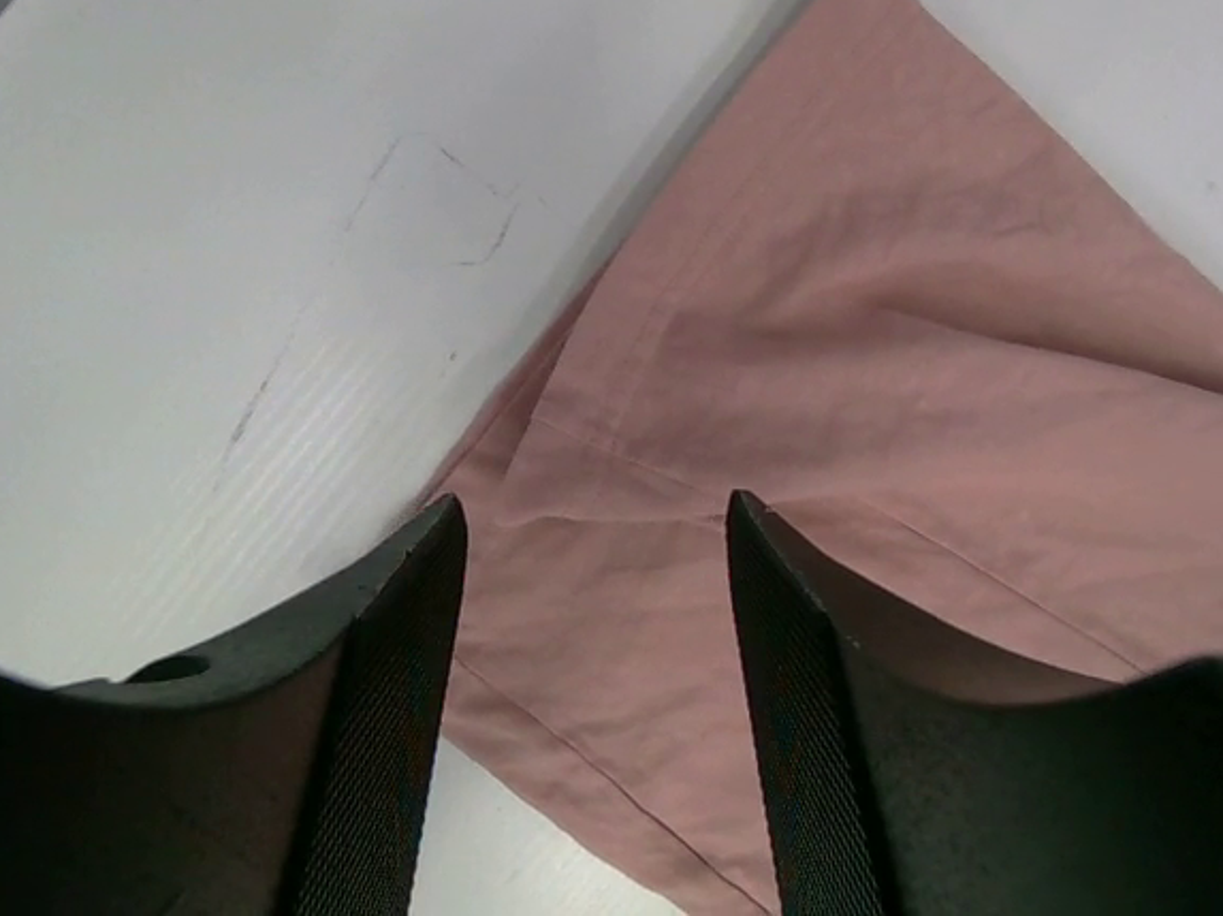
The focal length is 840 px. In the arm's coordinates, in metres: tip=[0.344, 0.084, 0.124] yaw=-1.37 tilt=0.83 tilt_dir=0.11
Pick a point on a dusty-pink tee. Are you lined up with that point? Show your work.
Dusty-pink tee: at (916, 383)
Going straight down, the gripper lands at: (551, 446)
Error right in the image ≈ 0.118 m
Error up in the image ≈ 0.019 m
Image right, in the arm's axes = (cos(yaw), sin(yaw)) = (cos(-1.37), sin(-1.37)) = (0.199, -0.980)
Image up, in the arm's axes = (-sin(yaw), cos(yaw)) = (0.980, 0.199)
Move = error right × image right + error up × image up = 0.118 × (0.199, -0.980) + 0.019 × (0.980, 0.199) = (0.042, -0.112) m
Goal = tip + move = (0.344, 0.084) + (0.042, -0.112) = (0.386, -0.028) m
Length of the move = √(0.042² + (-0.112)²) = 0.120 m
Lined up (within 0.02 m)? 0.120 ≥ 0.02, so no
